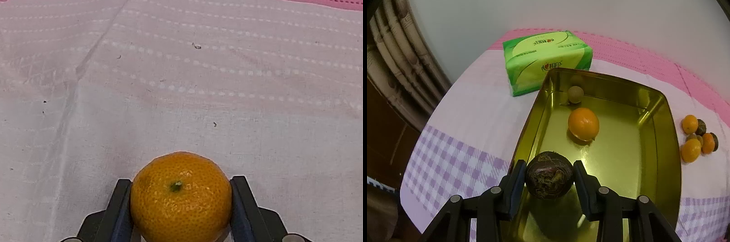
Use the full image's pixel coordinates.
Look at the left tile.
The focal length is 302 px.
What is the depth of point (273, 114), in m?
0.15
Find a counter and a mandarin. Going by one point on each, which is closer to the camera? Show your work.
Counter: at (232, 83), depth: about 17.0 cm
Mandarin: at (181, 202), depth: about 9.7 cm
Depths: 9.7 < 17.0
Closer: mandarin
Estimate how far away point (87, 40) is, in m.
0.20
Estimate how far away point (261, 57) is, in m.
0.18
